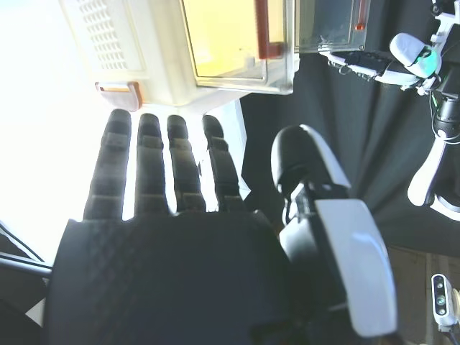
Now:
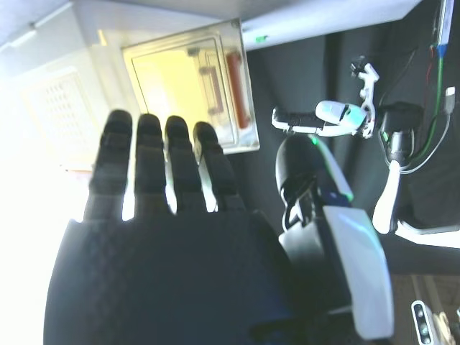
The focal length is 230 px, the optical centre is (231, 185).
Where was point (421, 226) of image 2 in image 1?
[457, 203]
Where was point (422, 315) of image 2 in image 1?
[441, 287]
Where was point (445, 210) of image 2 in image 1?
out of view
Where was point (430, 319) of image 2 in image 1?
[449, 292]
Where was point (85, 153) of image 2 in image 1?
[121, 69]
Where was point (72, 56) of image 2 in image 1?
out of view
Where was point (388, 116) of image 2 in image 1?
[452, 74]
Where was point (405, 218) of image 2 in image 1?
[442, 193]
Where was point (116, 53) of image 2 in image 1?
out of view
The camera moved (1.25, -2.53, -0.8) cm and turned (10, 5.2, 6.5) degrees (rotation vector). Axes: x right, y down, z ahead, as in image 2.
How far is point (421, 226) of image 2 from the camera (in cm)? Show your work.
Same point in image 1: (457, 203)
Lens distortion: too large to triangulate
Depth ~ 49.6 cm
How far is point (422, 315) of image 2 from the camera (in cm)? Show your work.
Same point in image 1: (441, 287)
Lens distortion: too large to triangulate
Depth ~ 33.1 cm
